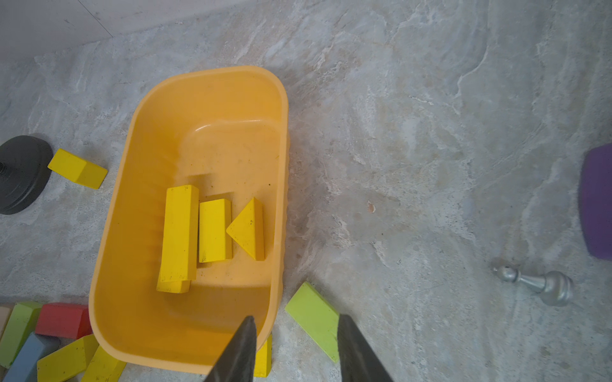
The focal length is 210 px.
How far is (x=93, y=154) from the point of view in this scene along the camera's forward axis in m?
0.315

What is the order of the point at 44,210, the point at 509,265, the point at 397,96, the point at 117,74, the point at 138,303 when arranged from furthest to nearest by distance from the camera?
1. the point at 117,74
2. the point at 44,210
3. the point at 397,96
4. the point at 138,303
5. the point at 509,265

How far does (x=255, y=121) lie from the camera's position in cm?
26.1

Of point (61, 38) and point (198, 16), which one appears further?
point (61, 38)

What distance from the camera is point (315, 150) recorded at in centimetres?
24.4

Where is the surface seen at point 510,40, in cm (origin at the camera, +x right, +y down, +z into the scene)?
(22.9, -16.2, 23.1)

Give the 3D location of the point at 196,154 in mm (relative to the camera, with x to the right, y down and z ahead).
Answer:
(-126, -55, 270)

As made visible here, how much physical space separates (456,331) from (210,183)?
11.01 inches

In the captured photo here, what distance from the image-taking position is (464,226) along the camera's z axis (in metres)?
0.198

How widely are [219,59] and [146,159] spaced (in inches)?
6.91

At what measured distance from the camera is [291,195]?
0.779ft

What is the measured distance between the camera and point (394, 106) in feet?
0.782

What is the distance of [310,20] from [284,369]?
0.387 meters

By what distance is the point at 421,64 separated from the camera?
244mm

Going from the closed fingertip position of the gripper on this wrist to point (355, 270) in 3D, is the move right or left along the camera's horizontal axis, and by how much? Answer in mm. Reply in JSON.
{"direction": "right", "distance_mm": 56}

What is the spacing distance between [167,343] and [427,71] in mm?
362

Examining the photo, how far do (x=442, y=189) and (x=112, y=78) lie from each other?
49.3 centimetres

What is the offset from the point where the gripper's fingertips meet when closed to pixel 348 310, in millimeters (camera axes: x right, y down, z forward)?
(47, 44, 105)

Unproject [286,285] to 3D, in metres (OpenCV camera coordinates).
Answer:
(-0.011, 0.079, 0.216)

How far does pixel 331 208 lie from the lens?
0.225m

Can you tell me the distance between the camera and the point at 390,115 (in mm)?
237

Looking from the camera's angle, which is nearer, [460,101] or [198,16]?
[460,101]

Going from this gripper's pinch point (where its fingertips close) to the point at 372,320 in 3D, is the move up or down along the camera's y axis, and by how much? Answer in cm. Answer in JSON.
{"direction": "down", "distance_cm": 5.0}

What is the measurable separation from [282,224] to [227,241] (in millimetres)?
89

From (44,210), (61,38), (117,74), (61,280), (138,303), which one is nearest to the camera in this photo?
(138,303)

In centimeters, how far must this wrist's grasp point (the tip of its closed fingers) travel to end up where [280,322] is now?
12.9

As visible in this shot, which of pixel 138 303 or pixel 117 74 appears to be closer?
pixel 138 303
